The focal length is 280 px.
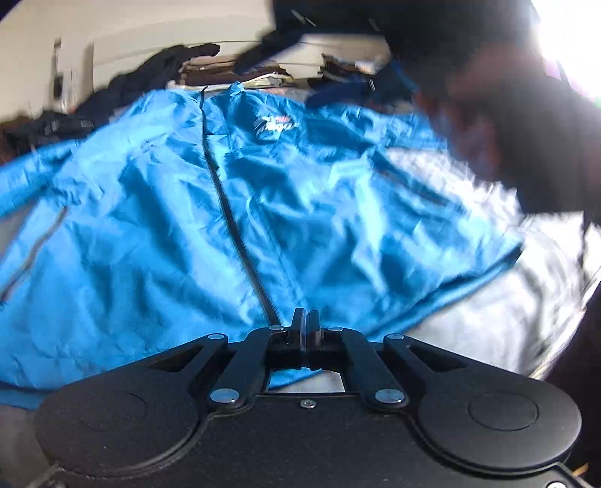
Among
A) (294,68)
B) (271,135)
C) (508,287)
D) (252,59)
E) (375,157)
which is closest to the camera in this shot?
(252,59)

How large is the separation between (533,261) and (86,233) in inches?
19.10

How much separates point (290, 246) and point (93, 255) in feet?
0.60

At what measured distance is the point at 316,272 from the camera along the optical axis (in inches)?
8.64

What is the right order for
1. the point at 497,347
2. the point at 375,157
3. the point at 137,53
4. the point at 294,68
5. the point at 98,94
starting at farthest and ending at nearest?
1. the point at 294,68
2. the point at 137,53
3. the point at 98,94
4. the point at 375,157
5. the point at 497,347

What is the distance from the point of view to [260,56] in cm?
13.7

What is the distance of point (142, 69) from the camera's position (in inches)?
40.15

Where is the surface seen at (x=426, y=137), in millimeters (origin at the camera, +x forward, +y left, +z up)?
(571, -271, 251)

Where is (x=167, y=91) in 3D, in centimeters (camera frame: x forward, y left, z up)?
(53.4, 33.2, 37.0)

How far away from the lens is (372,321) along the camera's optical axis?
0.602ft

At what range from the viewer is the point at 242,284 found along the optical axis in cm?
20.7

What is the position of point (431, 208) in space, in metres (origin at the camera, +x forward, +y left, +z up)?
(0.296, -0.139, 0.043)

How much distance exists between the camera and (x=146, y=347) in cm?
15.4

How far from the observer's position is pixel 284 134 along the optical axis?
1.665 feet

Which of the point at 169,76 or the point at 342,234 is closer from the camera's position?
the point at 342,234

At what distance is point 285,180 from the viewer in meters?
0.30

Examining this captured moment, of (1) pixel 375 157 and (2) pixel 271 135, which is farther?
(2) pixel 271 135

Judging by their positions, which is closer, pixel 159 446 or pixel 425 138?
pixel 159 446

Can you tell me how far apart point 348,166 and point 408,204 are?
0.11 m

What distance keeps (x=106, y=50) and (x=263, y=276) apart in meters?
1.95

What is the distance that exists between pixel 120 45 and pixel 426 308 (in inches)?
79.68

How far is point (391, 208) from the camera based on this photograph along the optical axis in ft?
0.98

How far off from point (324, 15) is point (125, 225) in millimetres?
240
